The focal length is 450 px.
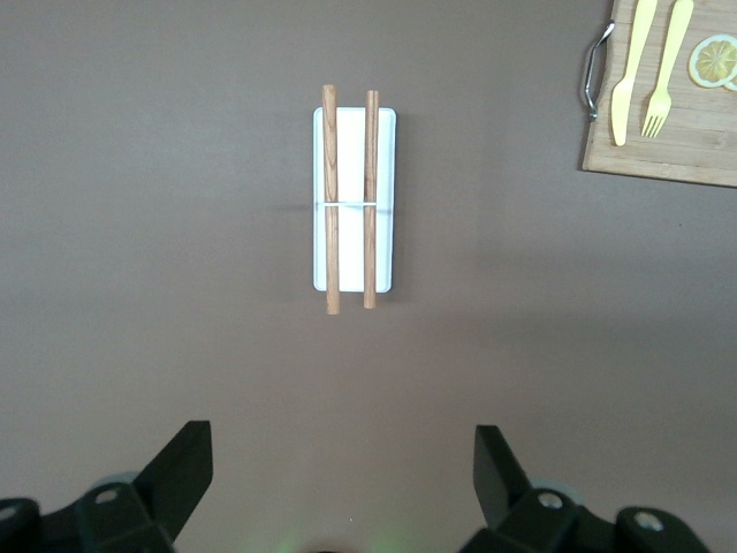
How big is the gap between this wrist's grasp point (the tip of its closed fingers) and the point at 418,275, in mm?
463

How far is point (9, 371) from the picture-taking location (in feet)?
2.165

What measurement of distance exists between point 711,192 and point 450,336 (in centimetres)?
39.1

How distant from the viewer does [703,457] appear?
25.67 inches

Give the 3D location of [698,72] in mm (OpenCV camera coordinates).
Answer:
(400, -256, 543)

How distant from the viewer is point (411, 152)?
1.923 feet

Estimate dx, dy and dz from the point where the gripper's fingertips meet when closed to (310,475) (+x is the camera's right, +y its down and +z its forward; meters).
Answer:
(-0.084, 0.233, 0.513)

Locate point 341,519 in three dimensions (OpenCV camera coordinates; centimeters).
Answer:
(-4.8, 36.9, 69.0)

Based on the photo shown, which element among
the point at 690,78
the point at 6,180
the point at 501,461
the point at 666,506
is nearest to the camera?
the point at 501,461

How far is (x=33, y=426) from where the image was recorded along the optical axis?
0.676m

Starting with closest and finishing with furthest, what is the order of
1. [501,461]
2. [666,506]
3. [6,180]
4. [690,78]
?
[501,461] < [690,78] < [6,180] < [666,506]

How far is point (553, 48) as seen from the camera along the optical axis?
55.7cm

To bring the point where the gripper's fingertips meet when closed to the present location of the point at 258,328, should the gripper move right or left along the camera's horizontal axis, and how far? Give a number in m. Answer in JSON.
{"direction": "left", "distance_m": 0.152}

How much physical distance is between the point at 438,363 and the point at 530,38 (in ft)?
1.452

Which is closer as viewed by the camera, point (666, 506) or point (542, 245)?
point (542, 245)

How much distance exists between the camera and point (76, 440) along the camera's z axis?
679 mm

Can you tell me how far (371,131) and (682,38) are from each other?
0.403 meters

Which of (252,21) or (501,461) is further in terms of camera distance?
(252,21)

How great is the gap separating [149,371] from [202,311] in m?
0.126

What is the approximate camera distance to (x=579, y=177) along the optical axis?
58.5 cm

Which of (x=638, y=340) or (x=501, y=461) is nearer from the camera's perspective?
(x=501, y=461)

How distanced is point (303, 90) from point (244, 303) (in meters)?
0.298

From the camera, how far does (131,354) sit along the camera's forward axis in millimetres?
650

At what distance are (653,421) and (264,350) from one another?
1.884 ft

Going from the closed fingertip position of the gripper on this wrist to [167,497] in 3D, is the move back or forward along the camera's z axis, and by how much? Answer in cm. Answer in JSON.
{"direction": "back", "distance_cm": 4.4}

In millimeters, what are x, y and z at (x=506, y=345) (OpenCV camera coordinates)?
(189, 90, 630)

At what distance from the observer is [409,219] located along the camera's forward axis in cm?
60.2
